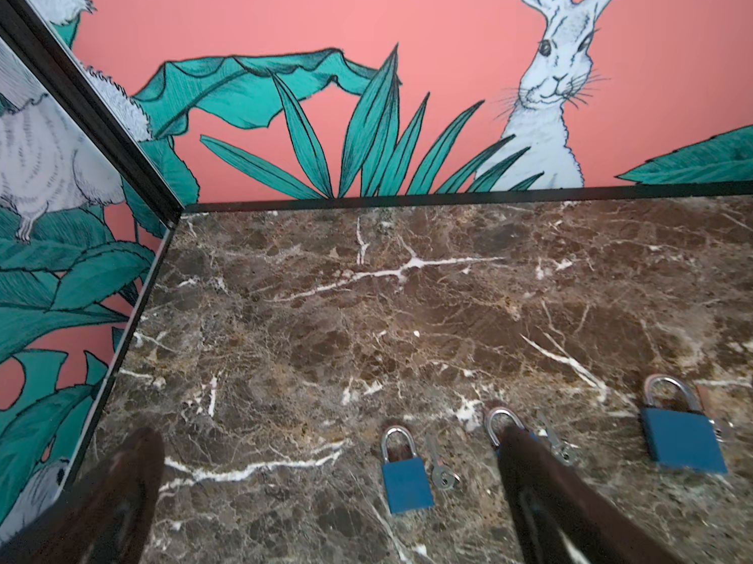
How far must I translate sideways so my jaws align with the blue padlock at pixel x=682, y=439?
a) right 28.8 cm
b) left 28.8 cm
a) right 28.8 cm
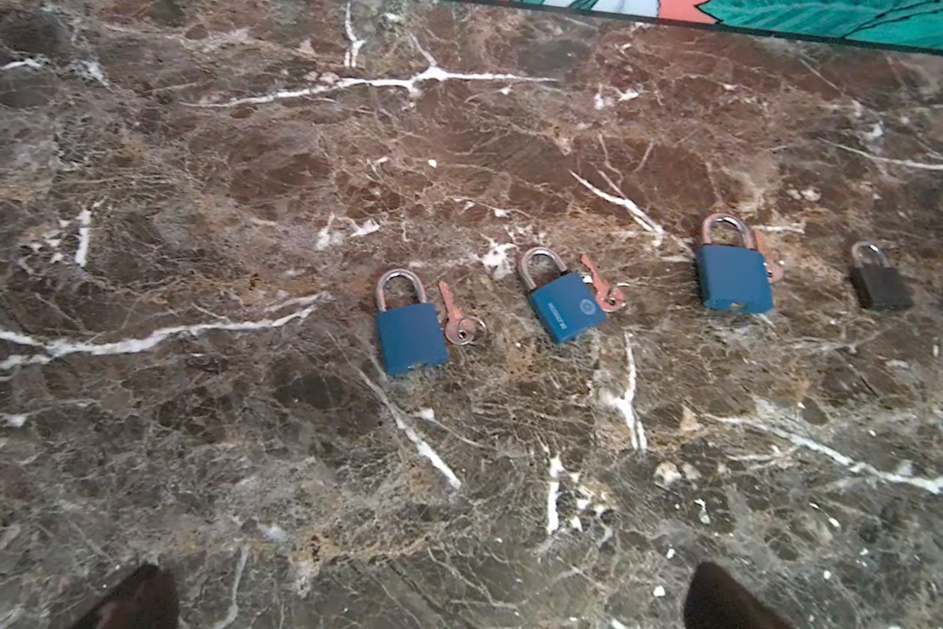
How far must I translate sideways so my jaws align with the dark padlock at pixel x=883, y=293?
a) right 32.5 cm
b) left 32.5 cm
a) right 32.5 cm
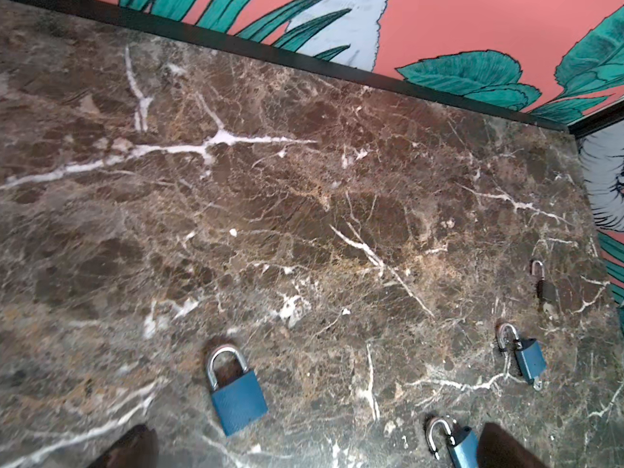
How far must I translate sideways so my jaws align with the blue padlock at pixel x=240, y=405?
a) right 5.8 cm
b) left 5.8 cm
b) left 5.8 cm
